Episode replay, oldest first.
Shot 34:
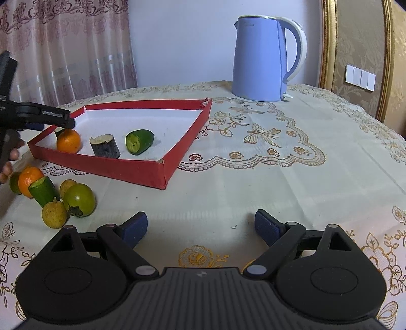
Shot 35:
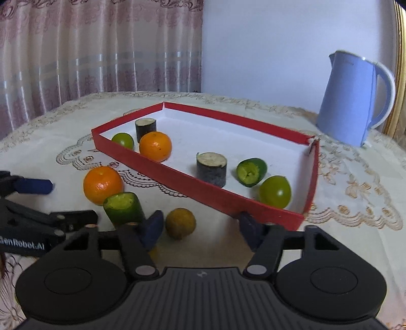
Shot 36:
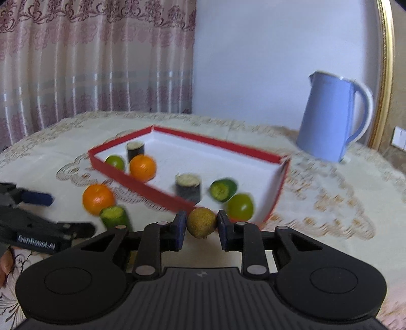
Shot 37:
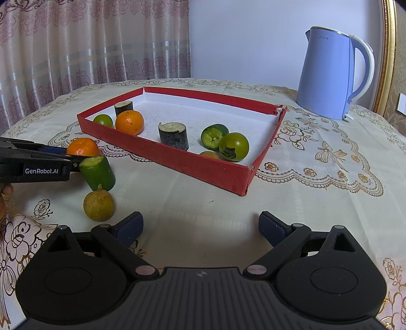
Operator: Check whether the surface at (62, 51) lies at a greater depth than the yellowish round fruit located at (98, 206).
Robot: Yes.
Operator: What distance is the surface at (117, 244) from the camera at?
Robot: 71 millimetres.
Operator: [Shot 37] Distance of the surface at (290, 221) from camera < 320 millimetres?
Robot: Yes.
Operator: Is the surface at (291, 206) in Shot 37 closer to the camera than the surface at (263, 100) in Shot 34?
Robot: Yes.
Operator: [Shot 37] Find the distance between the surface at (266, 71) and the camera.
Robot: 959 millimetres.
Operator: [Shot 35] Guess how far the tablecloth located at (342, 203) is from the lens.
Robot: 197 millimetres.
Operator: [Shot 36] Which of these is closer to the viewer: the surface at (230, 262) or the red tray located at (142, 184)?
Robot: The surface at (230, 262).
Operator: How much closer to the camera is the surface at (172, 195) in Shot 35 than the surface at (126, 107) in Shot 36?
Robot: 802 millimetres.
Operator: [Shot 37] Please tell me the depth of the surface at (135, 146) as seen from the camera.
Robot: 221 millimetres.
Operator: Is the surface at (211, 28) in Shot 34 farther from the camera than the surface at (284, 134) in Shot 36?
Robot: Yes.
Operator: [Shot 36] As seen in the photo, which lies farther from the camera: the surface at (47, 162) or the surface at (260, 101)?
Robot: The surface at (260, 101).
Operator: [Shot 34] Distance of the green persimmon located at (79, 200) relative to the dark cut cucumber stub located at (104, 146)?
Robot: 93 millimetres.
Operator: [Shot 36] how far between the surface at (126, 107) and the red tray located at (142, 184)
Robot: 927 millimetres.
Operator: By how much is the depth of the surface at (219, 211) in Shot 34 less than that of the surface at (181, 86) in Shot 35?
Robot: 1061 millimetres.
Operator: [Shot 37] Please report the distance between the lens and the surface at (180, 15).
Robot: 1005 millimetres.
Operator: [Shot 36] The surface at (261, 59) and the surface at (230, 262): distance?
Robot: 1124 millimetres.
